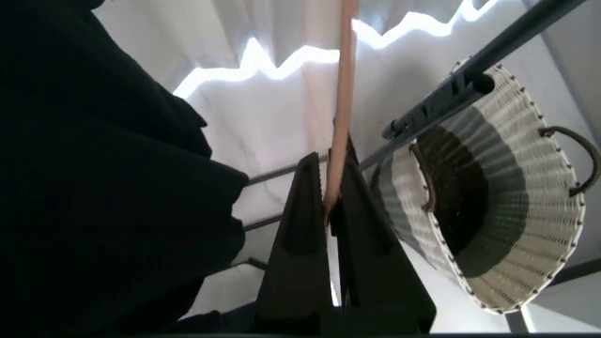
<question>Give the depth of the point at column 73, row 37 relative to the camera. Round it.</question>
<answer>27cm.</answer>
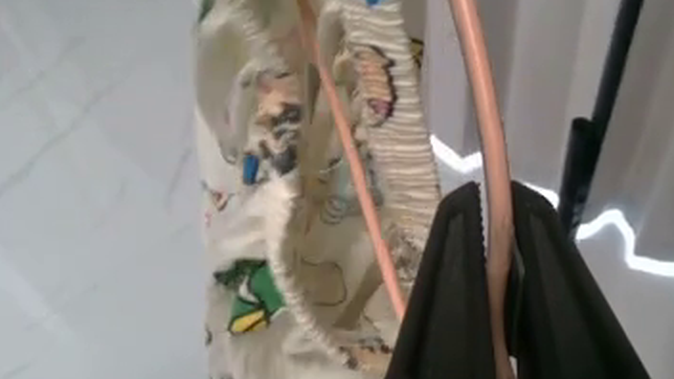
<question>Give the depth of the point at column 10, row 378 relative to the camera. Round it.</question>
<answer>137cm.</answer>
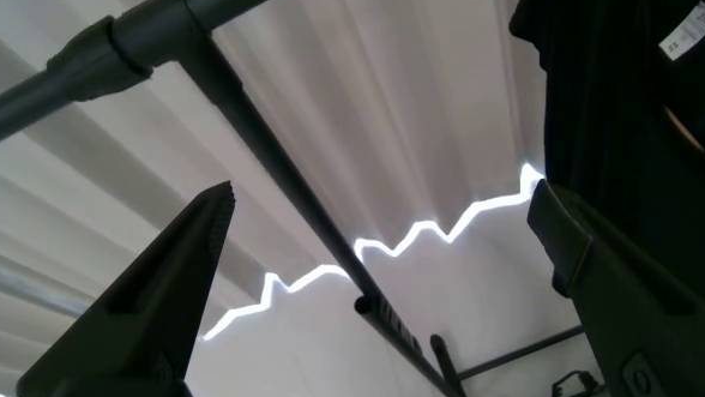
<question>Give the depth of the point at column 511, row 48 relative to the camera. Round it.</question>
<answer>89cm.</answer>
